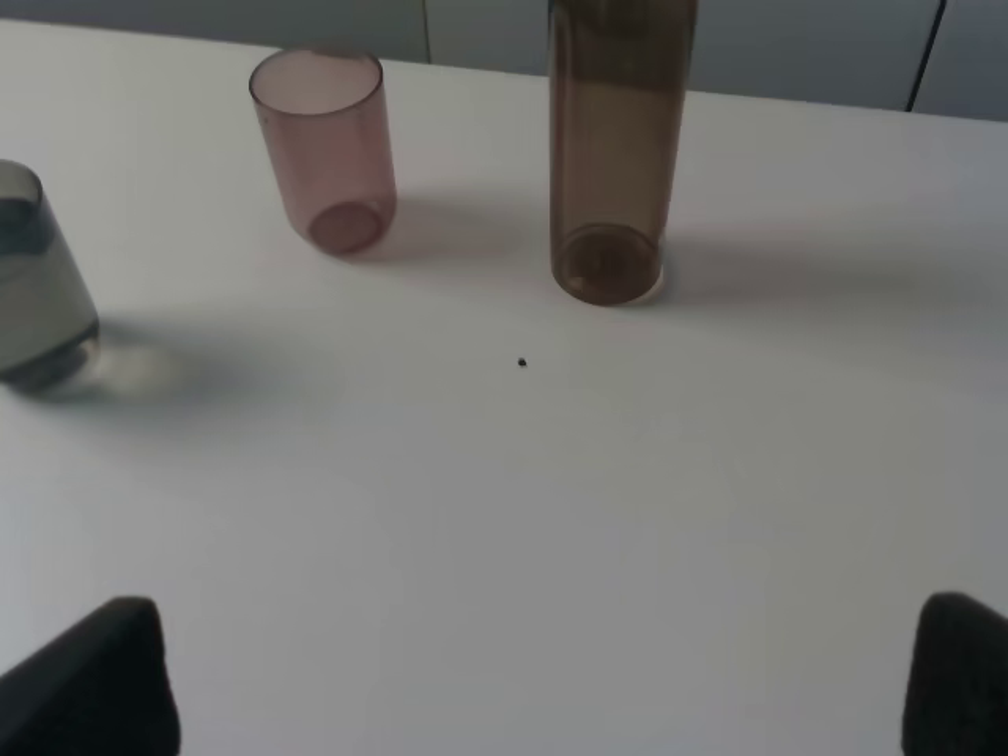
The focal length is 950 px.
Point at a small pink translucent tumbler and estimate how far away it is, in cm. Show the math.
Position in the image: (325, 150)
Edge pixels: (313, 50), (335, 255)
Apparent size = √((335 - 313)² + (255 - 50)²) = 206 px
Actual size ≈ 10.5 cm
Depth = focal length · actual size / apparent size = 950 · 10.5 / 206 = 48.4 cm
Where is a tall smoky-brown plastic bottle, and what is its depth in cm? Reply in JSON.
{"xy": [613, 150], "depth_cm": 41.3}
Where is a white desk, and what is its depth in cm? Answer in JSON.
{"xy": [663, 518], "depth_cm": 40.2}
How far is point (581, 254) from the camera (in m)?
0.464
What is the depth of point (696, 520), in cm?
40.1
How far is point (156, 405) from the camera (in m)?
0.457
